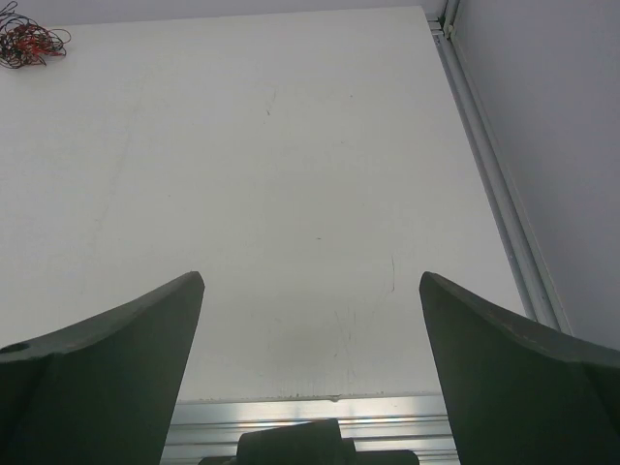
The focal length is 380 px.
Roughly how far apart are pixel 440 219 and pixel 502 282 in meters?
0.10

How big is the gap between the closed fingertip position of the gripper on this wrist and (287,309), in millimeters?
275

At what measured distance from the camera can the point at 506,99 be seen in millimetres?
559

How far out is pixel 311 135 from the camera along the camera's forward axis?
555mm

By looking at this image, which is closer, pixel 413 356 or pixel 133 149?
pixel 413 356

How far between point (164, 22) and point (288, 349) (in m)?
0.69

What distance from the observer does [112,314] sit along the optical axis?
0.10 meters

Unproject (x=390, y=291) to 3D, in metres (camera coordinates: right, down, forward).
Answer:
(0.089, 0.060, 0.423)

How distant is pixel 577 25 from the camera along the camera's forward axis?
0.41 metres

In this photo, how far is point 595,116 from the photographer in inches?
15.24

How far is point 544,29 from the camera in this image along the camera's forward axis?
46.5 cm

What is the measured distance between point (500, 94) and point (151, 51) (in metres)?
0.60

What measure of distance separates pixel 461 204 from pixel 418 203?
0.05 meters

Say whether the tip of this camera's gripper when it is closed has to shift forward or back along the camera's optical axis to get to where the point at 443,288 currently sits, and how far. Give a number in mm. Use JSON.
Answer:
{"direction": "back", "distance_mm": 25}

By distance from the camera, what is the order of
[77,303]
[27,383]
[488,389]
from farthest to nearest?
[77,303] → [488,389] → [27,383]

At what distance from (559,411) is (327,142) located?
20.03 inches

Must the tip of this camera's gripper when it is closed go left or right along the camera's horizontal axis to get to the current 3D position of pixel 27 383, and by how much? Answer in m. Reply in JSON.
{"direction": "left", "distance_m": 0.044}

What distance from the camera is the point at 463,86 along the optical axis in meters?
0.63

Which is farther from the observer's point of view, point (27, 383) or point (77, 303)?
point (77, 303)

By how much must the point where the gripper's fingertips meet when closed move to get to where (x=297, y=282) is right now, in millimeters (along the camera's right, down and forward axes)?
(-14, 34, 284)

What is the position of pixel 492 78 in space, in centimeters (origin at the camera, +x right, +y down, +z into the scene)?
(28.9, -25.3, 59.7)

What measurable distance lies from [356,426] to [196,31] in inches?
28.46

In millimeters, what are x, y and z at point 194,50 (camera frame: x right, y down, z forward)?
(-212, -338, 679)

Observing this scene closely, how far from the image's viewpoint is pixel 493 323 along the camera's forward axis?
0.09 m

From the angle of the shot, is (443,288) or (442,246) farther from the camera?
(442,246)

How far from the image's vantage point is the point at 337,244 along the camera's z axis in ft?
1.50

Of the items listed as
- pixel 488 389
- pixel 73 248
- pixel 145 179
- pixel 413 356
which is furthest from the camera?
pixel 145 179
